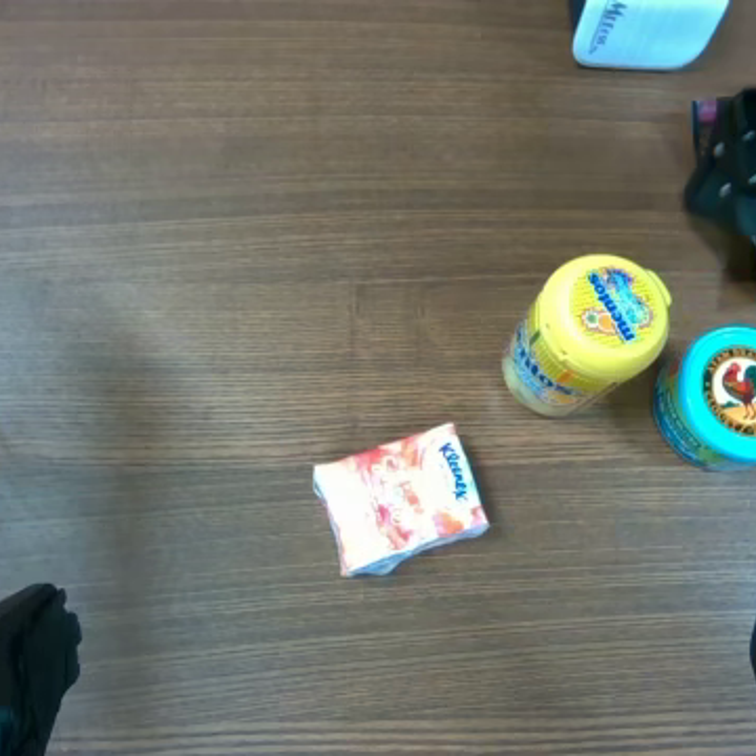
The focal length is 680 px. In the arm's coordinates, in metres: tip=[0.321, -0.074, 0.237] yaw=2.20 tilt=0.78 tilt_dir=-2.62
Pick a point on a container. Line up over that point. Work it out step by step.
Container: at (589, 337)
Going straight down, the gripper lands at: (358, 608)
Gap right in the image ≈ 0.090 m
Gap up in the image ≈ 0.109 m
Image right, in the arm's axes = (cos(yaw), sin(yaw)) = (cos(2.20), sin(2.20)) = (-0.589, 0.808)
Image up, in the arm's axes = (-sin(yaw), cos(yaw)) = (-0.808, -0.589)
Move = gap right × image right + gap up × image up = 0.090 × (-0.589, 0.808) + 0.109 × (-0.808, -0.589) = (-0.141, 0.009) m
New position = tip + move = (0.321, -0.074) + (-0.141, 0.009) = (0.180, -0.065) m
Length of the move = √((-0.141)² + 0.009²) = 0.141 m
Already lined up (within 0.02 m)? 0.141 ≥ 0.02, so no
